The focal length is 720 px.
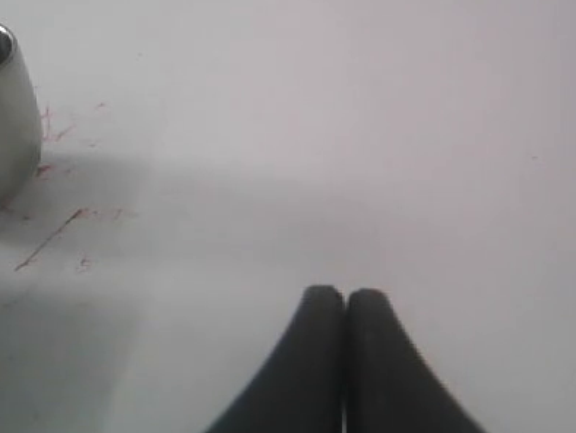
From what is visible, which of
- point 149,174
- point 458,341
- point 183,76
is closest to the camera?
point 458,341

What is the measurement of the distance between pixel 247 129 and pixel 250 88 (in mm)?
47

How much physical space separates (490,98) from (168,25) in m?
0.246

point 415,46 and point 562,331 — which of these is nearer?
point 562,331

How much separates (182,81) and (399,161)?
0.525 ft

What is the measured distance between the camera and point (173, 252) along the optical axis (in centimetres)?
36.8

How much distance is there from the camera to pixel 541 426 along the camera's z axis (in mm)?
304

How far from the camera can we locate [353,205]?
1.322 feet

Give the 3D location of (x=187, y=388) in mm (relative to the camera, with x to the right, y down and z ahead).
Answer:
(-40, 70, 310)

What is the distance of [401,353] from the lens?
0.088m

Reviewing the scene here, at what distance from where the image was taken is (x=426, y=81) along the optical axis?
51.0 cm

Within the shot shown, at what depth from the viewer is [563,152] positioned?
452 millimetres

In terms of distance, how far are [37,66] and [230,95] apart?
129 millimetres

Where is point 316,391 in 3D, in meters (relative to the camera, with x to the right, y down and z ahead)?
(0.003, 0.019, 0.082)

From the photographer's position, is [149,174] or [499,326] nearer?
[499,326]

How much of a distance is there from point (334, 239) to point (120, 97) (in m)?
0.181

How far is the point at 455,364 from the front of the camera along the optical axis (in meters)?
0.325

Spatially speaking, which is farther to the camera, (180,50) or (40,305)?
(180,50)

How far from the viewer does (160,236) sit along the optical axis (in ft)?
1.233

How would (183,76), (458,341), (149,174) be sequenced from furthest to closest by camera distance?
(183,76), (149,174), (458,341)

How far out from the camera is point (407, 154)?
0.442 metres

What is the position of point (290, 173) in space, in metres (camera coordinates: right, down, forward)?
(0.001, -0.025, 0.420)

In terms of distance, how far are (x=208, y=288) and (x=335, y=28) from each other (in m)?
0.287
